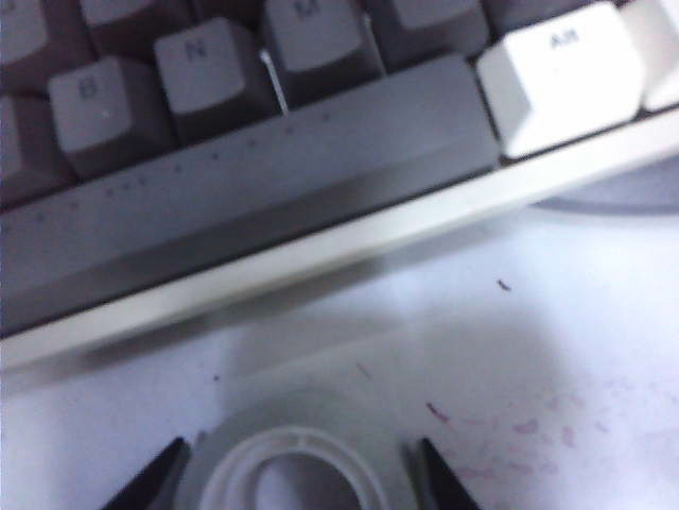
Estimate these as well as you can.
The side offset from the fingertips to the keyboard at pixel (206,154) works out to 1.3 cm left.
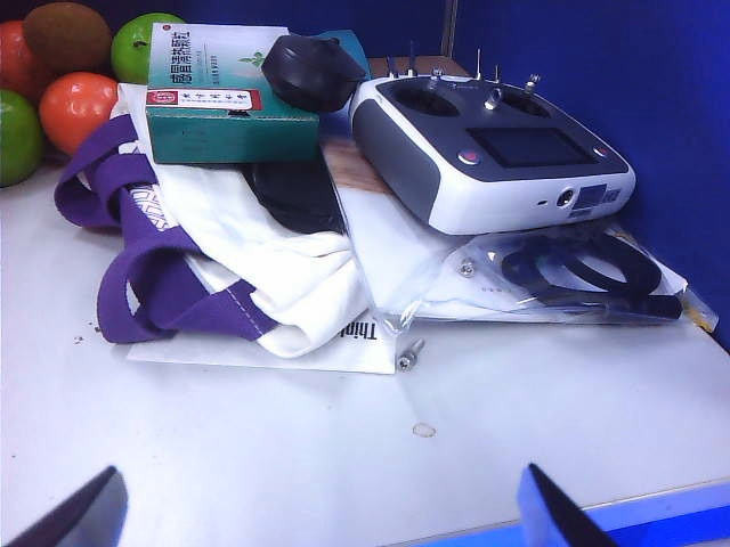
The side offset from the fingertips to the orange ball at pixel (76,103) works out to 24.0 cm left.
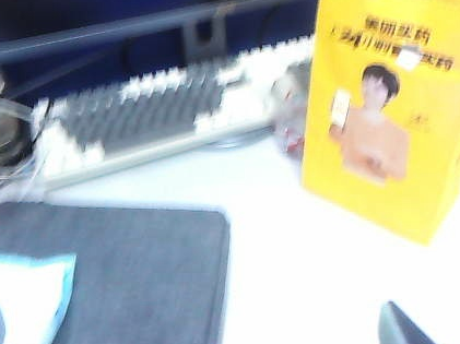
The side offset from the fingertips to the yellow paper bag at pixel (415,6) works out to 15.0 cm right.
